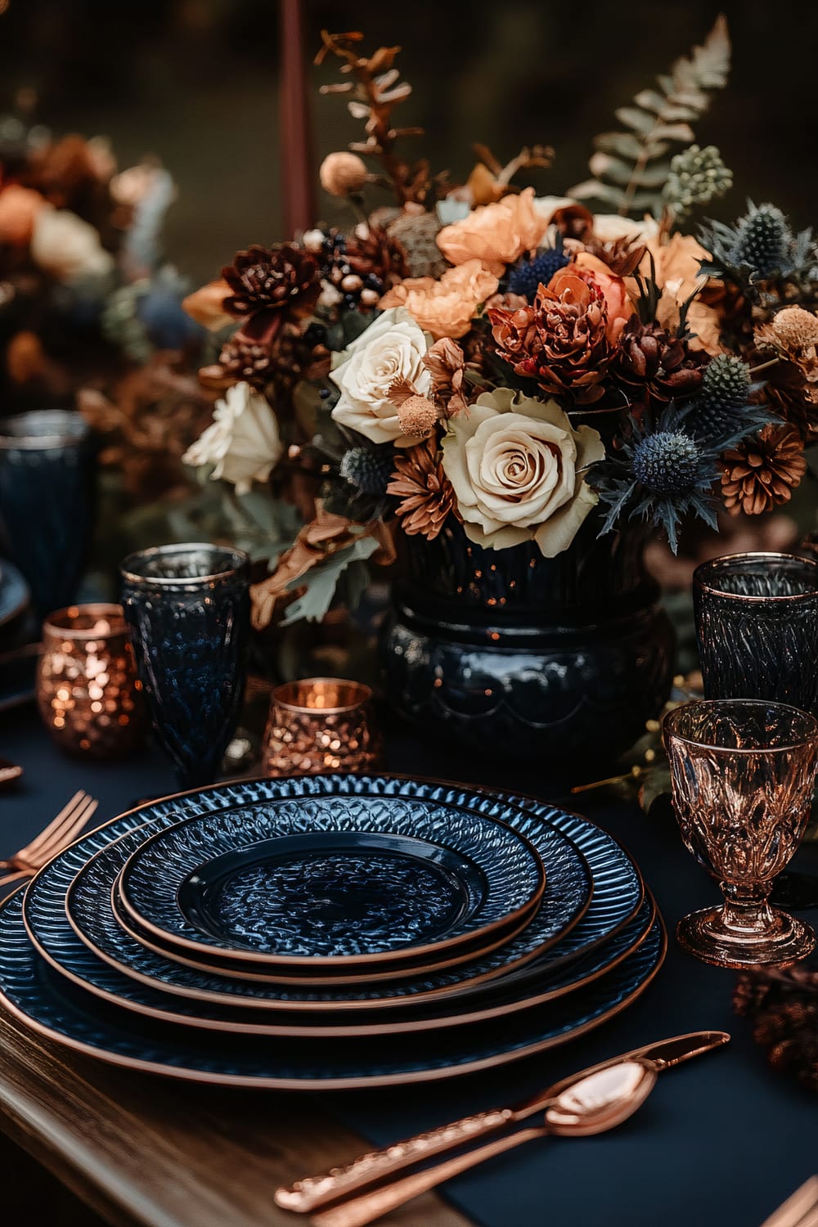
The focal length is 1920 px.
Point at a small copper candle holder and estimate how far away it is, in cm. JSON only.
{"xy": [91, 682], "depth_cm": 117.4}
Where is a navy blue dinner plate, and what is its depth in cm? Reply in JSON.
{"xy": [377, 1022], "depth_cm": 82.2}
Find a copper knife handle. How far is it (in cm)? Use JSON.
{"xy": [387, 1162], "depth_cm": 77.0}
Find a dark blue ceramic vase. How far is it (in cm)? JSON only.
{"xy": [528, 648], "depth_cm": 106.4}
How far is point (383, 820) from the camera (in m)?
0.986
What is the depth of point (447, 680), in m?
1.084
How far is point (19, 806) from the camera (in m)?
1.124
